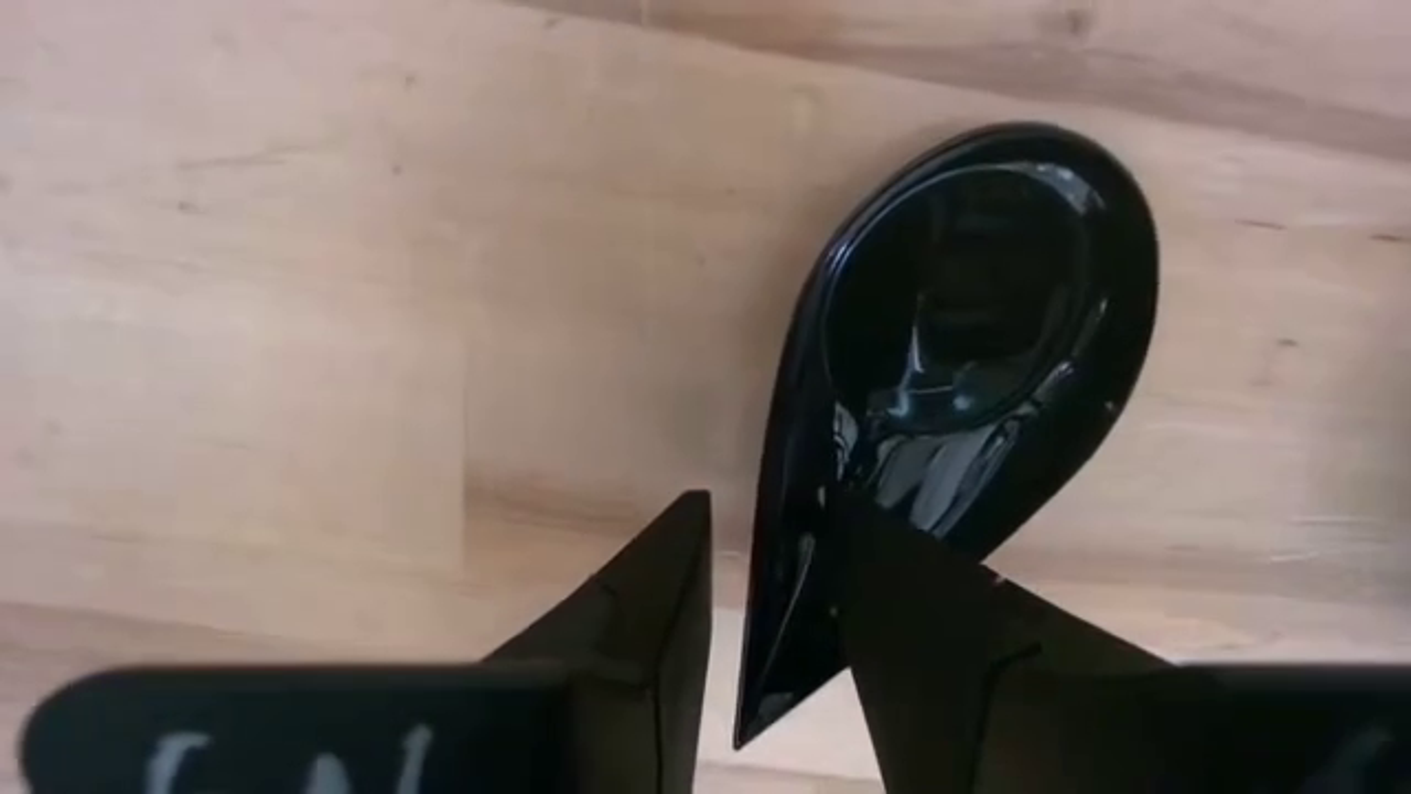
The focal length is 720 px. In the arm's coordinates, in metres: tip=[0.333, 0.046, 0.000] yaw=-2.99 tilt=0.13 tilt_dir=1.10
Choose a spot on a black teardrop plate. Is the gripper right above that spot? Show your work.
Black teardrop plate: pixel (949, 331)
Spot straight below the gripper: (777, 528)
Error right in the picture ≈ 0.022 m
Error up in the picture ≈ 0.031 m
Picture right, in the arm's axes = (cos(yaw), sin(yaw)) = (cos(-2.99), sin(-2.99)) = (-0.989, -0.151)
Picture up, in the arm's axes = (-sin(yaw), cos(yaw)) = (0.151, -0.989)
Move = error right × picture right + error up × picture up = 0.022 × (-0.989, -0.151) + 0.031 × (0.151, -0.989) = (-0.017, -0.034) m
New position = tip + move = (0.333, 0.046) + (-0.017, -0.034) = (0.316, 0.012) m
Length of the move = √((-0.017)² + (-0.034)²) = 0.038 m
Lined up (within 0.02 m)? 0.038 ≥ 0.02, so no
